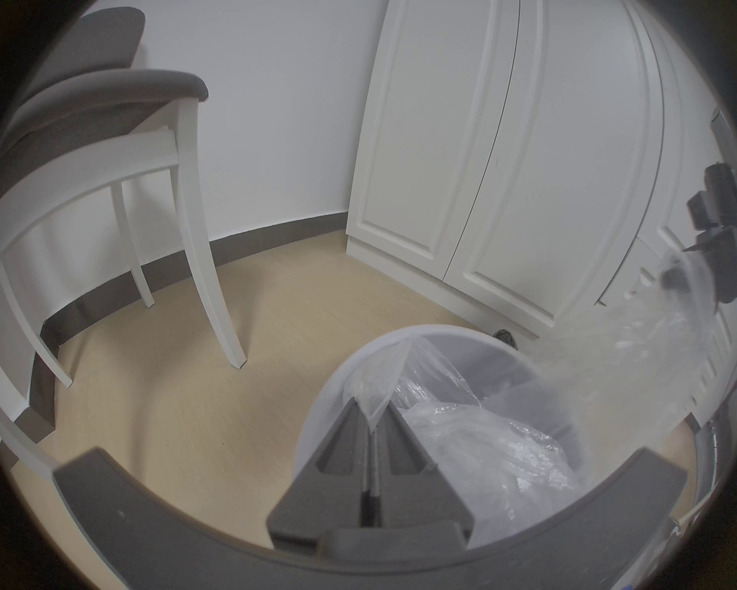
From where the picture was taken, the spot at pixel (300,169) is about 0.652 meters away.
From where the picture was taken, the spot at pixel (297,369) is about 0.367 meters away.
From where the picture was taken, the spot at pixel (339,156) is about 0.748 meters away.
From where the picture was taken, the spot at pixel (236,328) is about 0.408 meters away.
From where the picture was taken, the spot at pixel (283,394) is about 0.320 meters away.
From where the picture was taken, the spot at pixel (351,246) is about 0.764 meters away.
